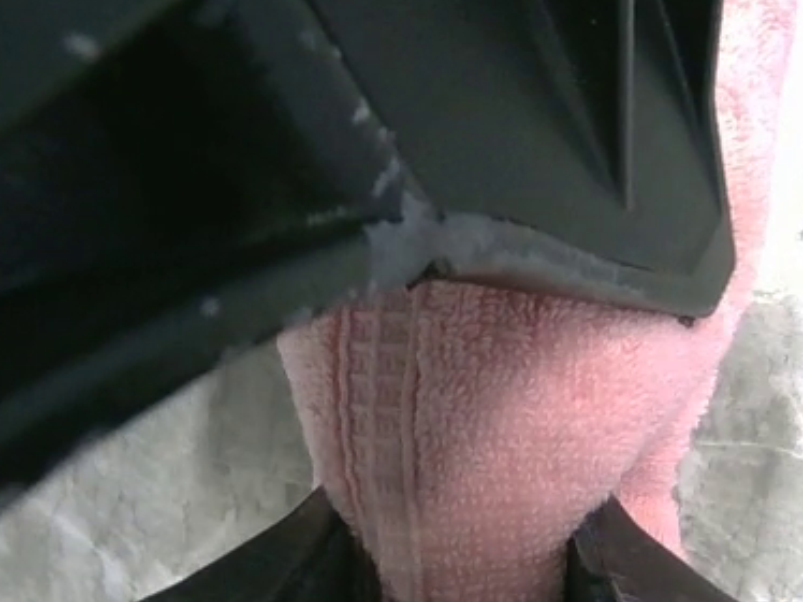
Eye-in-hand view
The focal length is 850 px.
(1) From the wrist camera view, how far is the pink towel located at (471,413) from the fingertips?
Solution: That's about 5.2 centimeters.
